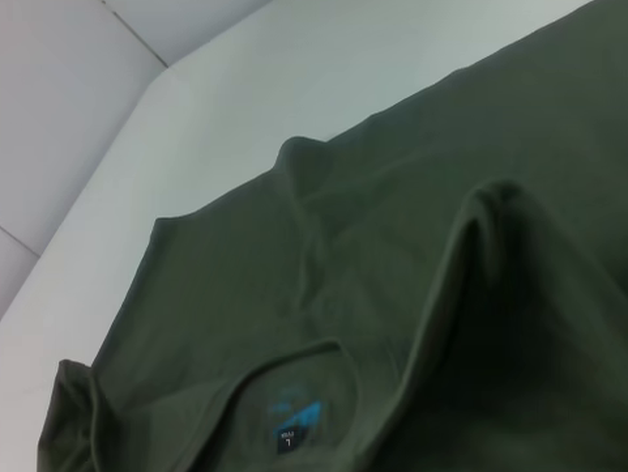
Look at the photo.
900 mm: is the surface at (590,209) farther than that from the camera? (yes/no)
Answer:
no
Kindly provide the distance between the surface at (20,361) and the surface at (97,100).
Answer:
454 mm
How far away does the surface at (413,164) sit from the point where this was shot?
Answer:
554 mm
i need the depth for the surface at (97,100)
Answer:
1148 mm
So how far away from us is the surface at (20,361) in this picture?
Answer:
829 mm
